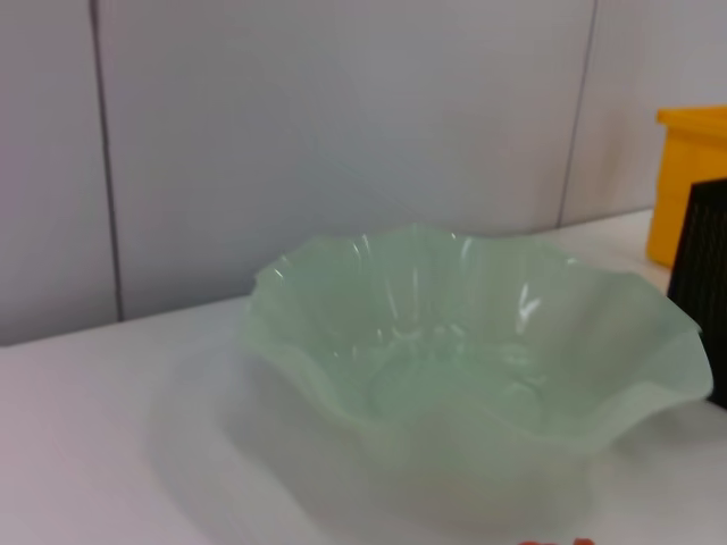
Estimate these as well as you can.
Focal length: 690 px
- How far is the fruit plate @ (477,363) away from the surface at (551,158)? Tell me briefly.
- Taking depth into account, the fruit plate @ (477,363) and the surface at (551,158) are 0.290m apart.
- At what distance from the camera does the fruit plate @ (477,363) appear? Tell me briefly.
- The depth of the fruit plate @ (477,363) is 0.392m.
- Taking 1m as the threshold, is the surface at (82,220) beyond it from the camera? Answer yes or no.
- no
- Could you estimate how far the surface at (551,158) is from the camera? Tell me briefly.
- Looking through the camera, the surface at (551,158) is about 0.615m away.
